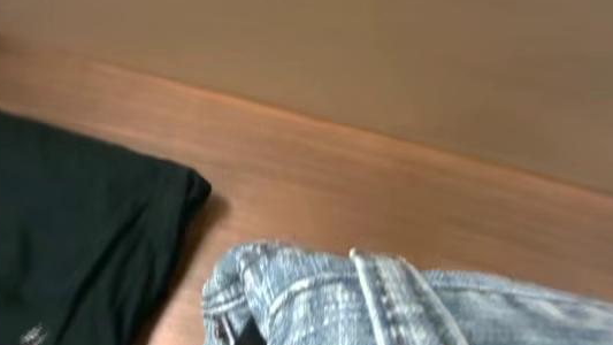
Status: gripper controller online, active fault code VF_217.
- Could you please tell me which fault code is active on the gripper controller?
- The active fault code is VF_217.
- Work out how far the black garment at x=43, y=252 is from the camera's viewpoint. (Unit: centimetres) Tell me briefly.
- Looks like 32.3 cm.
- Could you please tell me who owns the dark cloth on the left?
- The photo can't show that.
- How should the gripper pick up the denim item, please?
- Pinch a raised fold and lift gently.
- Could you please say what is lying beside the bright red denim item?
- The denim is blue, not red.
